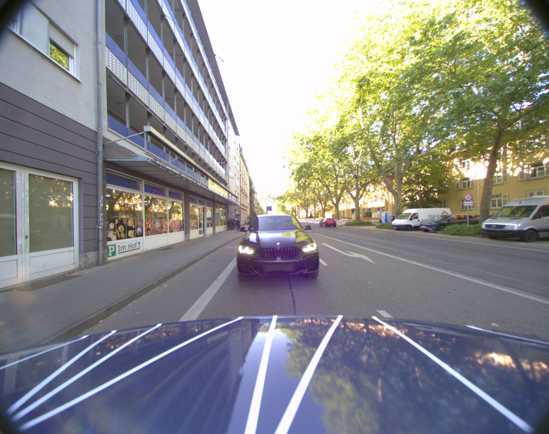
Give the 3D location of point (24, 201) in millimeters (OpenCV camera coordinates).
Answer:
(-5333, -379, 4090)

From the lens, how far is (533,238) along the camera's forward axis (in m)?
10.8

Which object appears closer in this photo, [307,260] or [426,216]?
[307,260]

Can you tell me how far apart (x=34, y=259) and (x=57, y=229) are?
30.2 inches

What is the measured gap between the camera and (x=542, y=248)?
973 cm

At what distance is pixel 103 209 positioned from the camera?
19.1 ft

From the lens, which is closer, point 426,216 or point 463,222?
point 463,222

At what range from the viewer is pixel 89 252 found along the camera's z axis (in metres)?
5.39

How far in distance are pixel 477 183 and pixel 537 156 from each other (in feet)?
19.5

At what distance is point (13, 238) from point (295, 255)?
18.7 ft

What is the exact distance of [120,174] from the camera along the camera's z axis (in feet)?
21.8

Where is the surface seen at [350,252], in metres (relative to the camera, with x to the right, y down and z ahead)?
(3.40, 1.53, 8.80)

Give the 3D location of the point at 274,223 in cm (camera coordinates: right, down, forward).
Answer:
(-3, 12, 587)

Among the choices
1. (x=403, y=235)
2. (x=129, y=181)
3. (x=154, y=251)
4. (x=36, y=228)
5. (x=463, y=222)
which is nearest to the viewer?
(x=36, y=228)

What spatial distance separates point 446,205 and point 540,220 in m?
23.0

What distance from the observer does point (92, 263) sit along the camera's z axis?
17.9 ft

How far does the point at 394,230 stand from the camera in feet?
70.5

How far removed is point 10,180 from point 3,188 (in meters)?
0.18

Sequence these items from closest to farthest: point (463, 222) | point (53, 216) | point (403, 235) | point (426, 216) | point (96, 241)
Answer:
point (53, 216)
point (96, 241)
point (403, 235)
point (463, 222)
point (426, 216)

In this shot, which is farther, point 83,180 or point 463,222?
point 463,222

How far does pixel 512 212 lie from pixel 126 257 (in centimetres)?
2142

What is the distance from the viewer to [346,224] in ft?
116

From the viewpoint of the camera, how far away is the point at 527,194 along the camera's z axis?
816 inches
